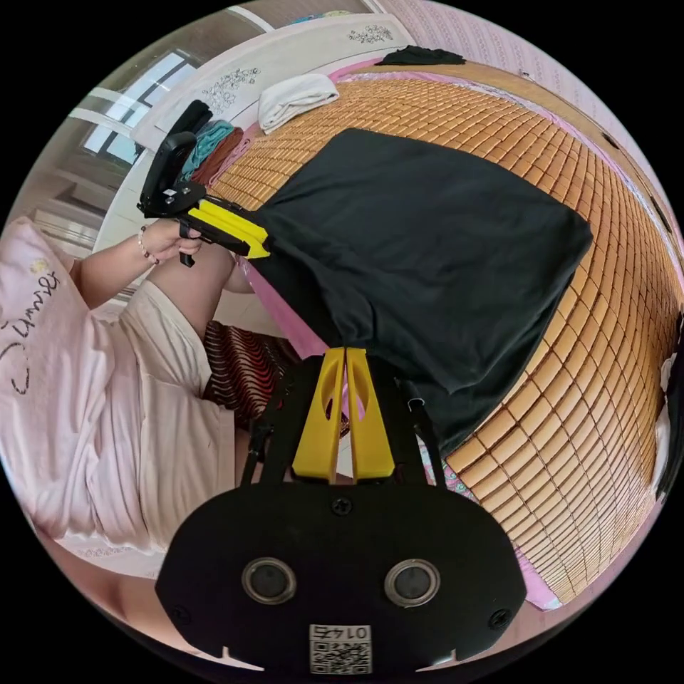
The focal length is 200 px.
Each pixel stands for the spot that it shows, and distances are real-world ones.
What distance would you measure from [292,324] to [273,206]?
0.219 metres

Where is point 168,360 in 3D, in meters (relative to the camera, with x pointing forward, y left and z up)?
(0.253, 0.285, -0.017)

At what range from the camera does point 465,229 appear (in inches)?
6.80

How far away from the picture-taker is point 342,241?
223 millimetres

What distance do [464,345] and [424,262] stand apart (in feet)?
0.307

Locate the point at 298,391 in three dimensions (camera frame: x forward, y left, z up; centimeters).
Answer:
(8.6, 2.0, -1.8)

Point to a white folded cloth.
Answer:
(296, 96)

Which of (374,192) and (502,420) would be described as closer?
(502,420)

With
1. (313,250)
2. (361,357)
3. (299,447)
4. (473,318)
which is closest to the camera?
(299,447)

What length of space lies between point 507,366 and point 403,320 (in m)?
0.109

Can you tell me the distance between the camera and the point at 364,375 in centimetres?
9.5

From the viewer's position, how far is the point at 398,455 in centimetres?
6.2

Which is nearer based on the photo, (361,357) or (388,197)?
(361,357)

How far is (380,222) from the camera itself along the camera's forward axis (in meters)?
0.210

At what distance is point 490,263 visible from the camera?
0.527ft

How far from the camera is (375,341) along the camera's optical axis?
19.5 cm

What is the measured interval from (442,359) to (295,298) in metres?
0.184

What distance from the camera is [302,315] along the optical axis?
0.789 ft

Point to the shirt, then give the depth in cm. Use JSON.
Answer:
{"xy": [427, 242], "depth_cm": 18.8}
